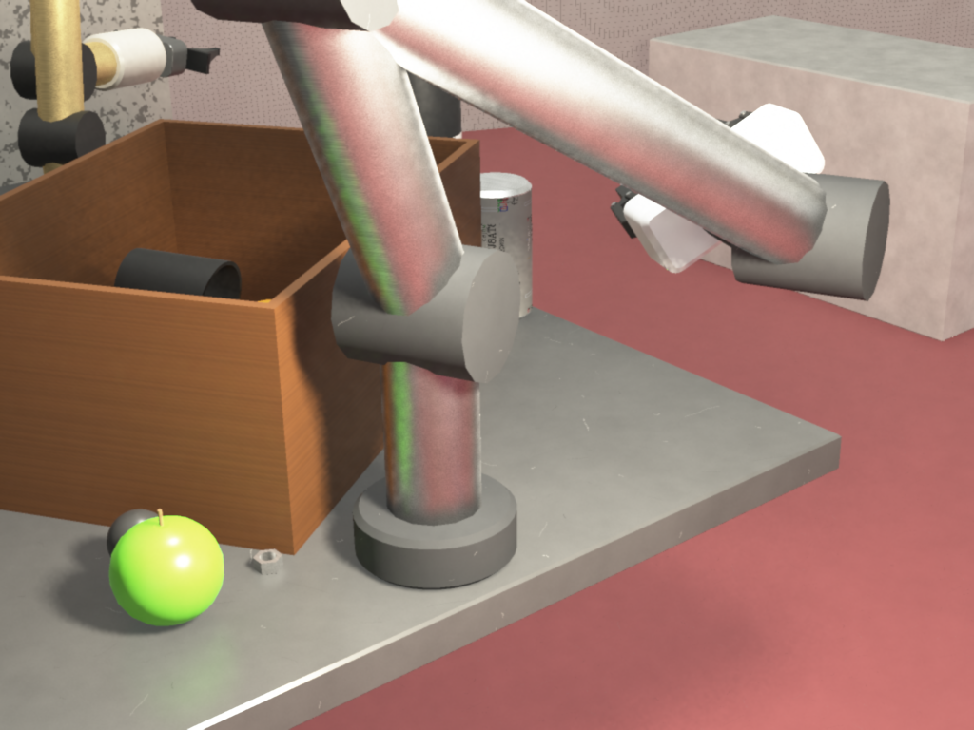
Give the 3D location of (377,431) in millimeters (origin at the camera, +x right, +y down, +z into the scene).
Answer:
(-80, 48, 1055)

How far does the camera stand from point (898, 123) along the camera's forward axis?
285.4cm

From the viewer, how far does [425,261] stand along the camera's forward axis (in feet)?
2.65

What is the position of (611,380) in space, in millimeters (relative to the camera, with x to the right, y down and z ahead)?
(100, 13, 1176)

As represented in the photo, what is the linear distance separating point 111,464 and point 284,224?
397mm

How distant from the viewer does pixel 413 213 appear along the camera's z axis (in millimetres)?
782

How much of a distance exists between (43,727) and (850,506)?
173.8 centimetres

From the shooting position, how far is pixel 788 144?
1094 mm

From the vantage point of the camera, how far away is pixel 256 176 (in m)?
1.28

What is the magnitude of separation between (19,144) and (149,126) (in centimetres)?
13.2

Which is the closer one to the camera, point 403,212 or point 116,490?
point 403,212

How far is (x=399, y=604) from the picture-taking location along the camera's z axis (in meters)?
0.88

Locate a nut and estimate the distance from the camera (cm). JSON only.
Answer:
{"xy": [268, 562], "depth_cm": 91.1}

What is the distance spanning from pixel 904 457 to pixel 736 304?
740mm

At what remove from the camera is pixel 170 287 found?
3.555 feet

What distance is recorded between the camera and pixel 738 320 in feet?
9.97

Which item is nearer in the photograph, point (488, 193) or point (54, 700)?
point (54, 700)

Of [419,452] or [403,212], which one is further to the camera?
[419,452]
